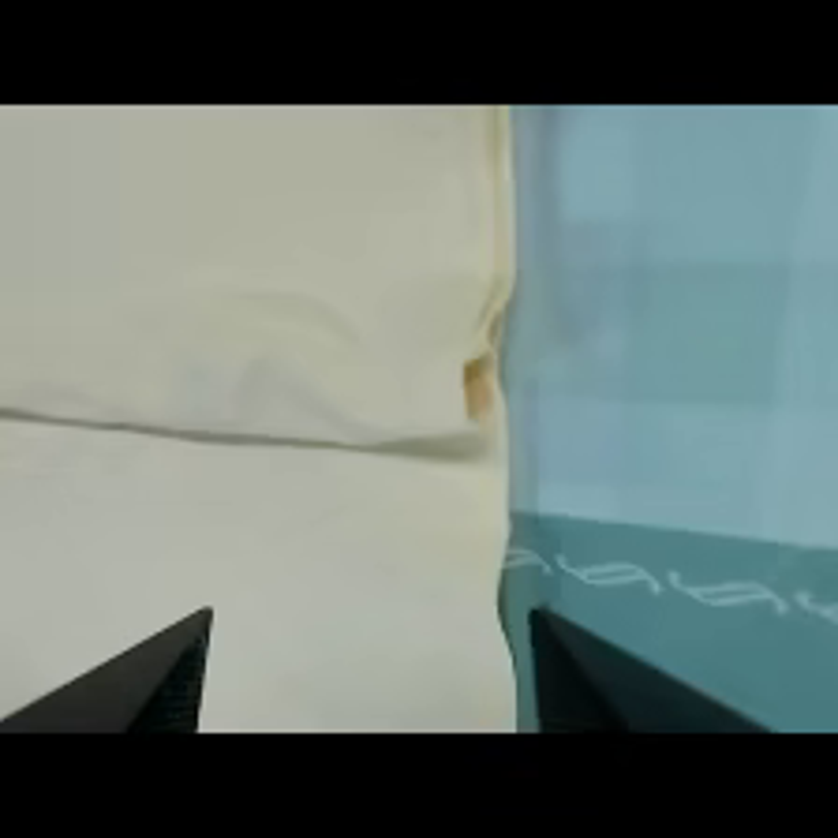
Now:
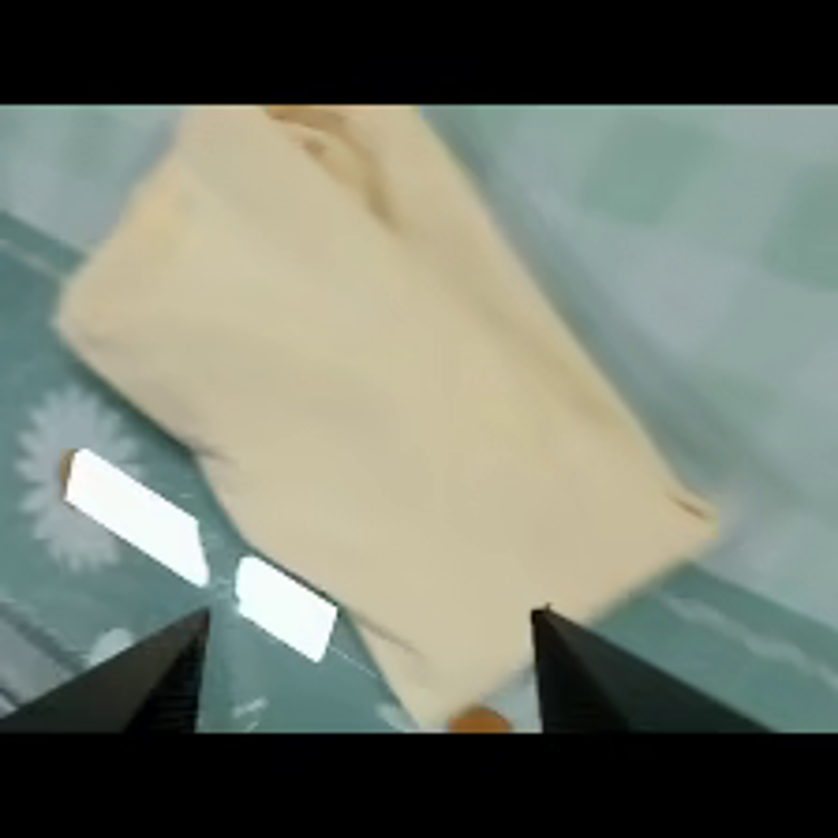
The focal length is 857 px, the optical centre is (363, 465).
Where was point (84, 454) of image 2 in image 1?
out of view
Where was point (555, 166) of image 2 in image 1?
out of view
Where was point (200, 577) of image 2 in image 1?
out of view
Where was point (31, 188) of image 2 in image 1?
out of view
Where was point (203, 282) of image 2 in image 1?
out of view
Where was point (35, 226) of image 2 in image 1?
out of view
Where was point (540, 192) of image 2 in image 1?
out of view
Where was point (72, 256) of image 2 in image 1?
out of view
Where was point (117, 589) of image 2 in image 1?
out of view
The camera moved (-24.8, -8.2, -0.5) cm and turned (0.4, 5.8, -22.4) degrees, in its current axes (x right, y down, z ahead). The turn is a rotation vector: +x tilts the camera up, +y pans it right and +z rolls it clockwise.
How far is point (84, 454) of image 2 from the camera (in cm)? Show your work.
In image 1: out of view, so can't triangulate
Depth by eye ≈ 55.9 cm
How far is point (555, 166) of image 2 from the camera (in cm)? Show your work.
In image 1: out of view, so can't triangulate
Depth by eye ≈ 35.3 cm
